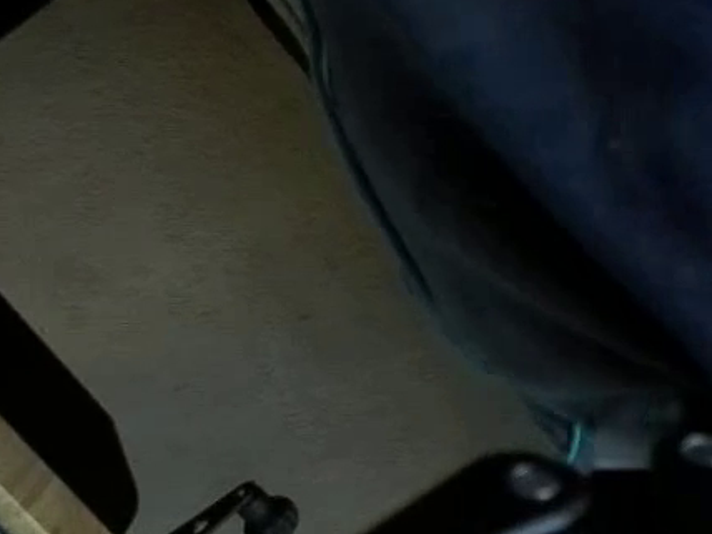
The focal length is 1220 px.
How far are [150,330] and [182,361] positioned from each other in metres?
0.061

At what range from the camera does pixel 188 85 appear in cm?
136.0

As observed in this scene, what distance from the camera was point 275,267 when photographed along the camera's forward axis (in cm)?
149.6

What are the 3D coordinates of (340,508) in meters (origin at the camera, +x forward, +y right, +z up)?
(1.738, -0.019, -0.341)

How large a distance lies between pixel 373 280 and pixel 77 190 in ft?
1.198

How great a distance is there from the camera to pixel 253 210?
144.8cm

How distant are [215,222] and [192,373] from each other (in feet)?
0.867

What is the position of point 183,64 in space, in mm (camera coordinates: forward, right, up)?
(1347, -181, 218)

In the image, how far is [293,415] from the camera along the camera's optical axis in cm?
164.8

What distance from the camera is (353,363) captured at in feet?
5.120

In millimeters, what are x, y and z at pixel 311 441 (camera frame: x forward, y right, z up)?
(1671, -56, -236)

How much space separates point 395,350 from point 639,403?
1.382m

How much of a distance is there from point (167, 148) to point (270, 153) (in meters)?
0.123

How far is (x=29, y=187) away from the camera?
4.997ft

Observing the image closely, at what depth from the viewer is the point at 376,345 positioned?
60.24 inches

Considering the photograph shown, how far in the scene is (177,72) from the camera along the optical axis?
1.355 meters

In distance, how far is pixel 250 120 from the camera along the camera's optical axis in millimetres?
1368
